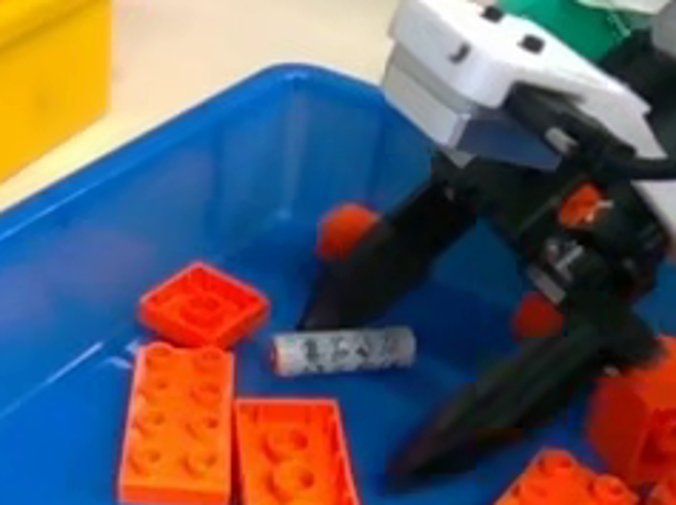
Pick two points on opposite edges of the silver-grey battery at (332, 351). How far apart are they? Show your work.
True size ≈ 4.7 cm
Endpoints: (271, 355), (414, 347)
Size in pixels = sqrt((414 - 271)^2 + (355 - 347)^2) = 143 px
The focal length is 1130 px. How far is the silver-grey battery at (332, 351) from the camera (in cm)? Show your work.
Distance from the camera = focal length * true size / size in pixels = 1130 * 4.7 / 143 = 37.1 cm
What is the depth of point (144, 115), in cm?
51.5
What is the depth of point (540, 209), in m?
0.30
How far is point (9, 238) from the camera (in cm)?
30.8
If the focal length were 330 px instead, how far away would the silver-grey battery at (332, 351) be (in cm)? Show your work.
Distance from the camera = focal length * true size / size in pixels = 330 * 4.7 / 143 = 10.8 cm
